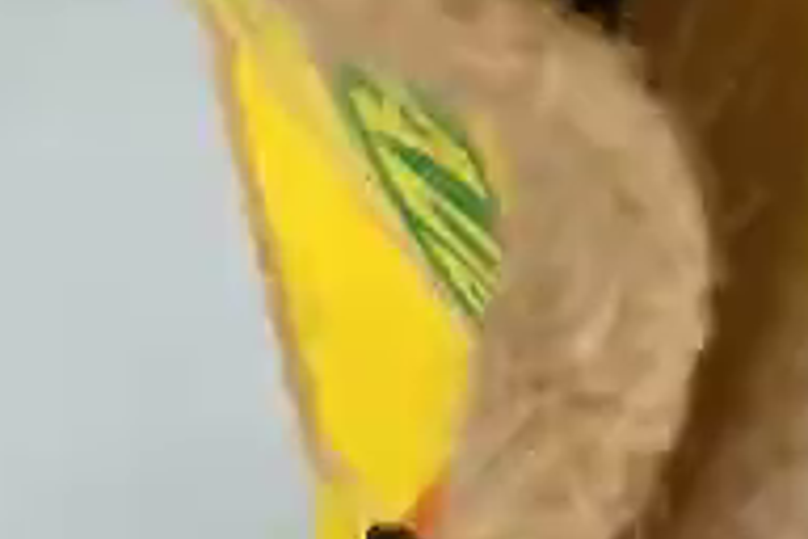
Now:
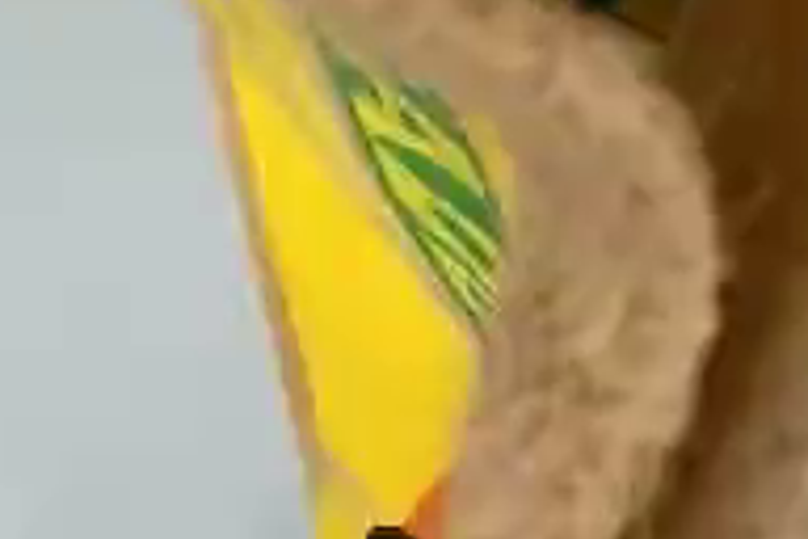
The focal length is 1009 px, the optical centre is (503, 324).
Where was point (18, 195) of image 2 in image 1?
out of view
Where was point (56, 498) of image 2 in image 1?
[12, 508]
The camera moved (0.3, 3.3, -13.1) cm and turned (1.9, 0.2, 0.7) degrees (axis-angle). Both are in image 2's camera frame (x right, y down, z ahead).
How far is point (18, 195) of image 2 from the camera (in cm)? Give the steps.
In image 1: out of view, so can't triangulate
Estimated depth: about 115.4 cm
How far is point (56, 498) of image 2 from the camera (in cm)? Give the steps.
In image 1: (12, 508)
Lens distortion: small
With the camera's turn undone = (12, 508) rotated by (-1.9, -0.2, -0.7) degrees = (7, 549)
Shift in y = 549 - 498 = 51 px
Pixels from centre = 549 - 324 = 225 px
Depth = (focal length * move down - pixels from centre * move ahead) / shift = (1009 * 3.3 - 225 * (-13.1)) / 51 = (3329.7 - (-2947.5)) / 51 = 6277.2 / 51 = 123.1 cm
